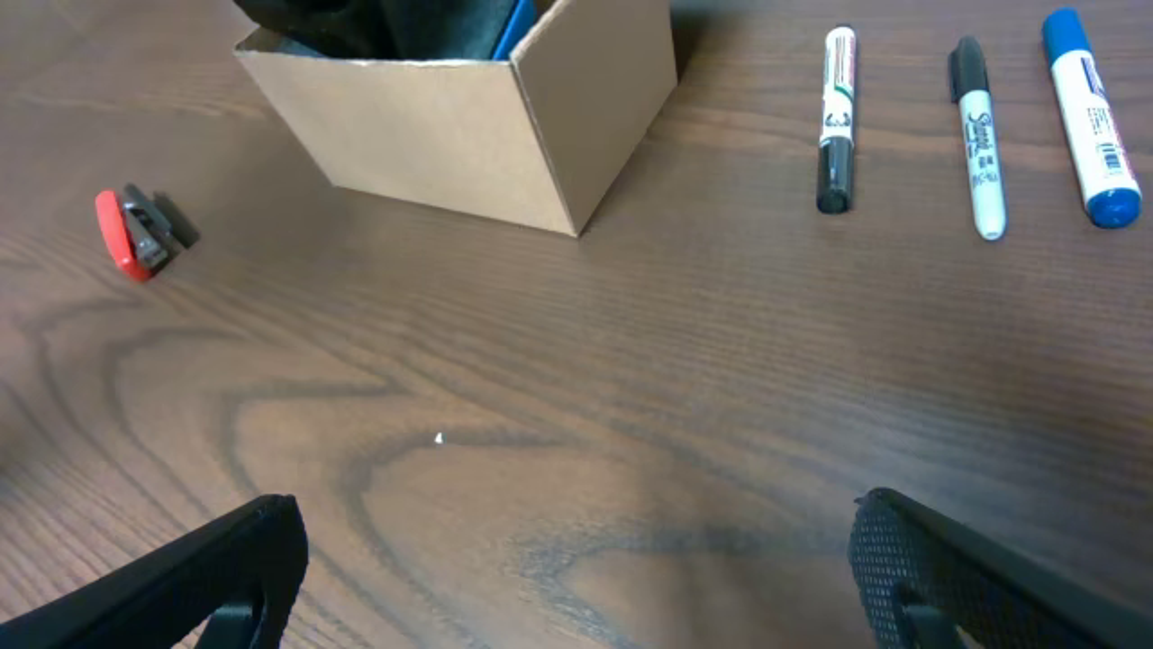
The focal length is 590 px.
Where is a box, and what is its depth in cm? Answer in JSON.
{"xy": [490, 137], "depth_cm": 25.9}
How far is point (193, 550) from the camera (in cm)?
7.1
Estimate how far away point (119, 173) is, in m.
0.49
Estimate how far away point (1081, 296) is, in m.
0.21
